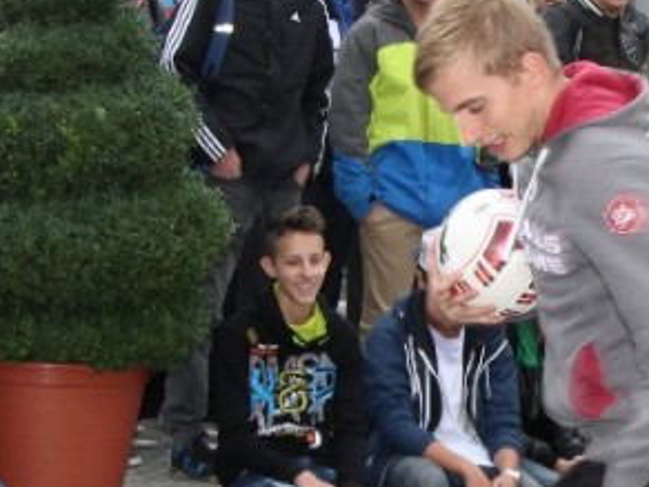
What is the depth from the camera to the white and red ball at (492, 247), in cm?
730.9
